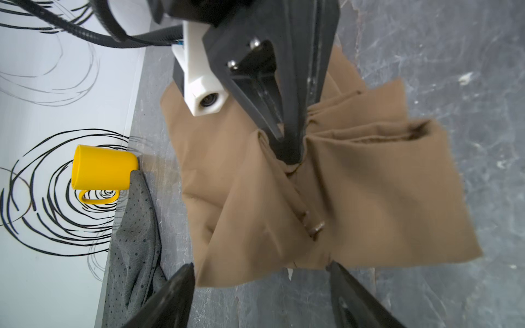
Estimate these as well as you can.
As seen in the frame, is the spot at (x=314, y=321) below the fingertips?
Yes.
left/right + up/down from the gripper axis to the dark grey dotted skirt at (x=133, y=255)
Aligning the claw with the dark grey dotted skirt at (x=133, y=255) in gripper coordinates takes 198 millimeters to the left and 159 millimeters down.
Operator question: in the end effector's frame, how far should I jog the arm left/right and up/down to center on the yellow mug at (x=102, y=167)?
The in-plane displacement from the gripper axis to the yellow mug at (x=102, y=167) amounts to 291 millimeters to the left and 68 millimeters down.
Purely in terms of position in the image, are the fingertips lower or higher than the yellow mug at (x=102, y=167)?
The fingertips are lower in the image.
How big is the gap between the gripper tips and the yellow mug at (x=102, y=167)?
Something like 380 millimeters.
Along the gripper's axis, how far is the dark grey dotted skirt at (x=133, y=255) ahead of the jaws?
The dark grey dotted skirt at (x=133, y=255) is 132 millimeters ahead.
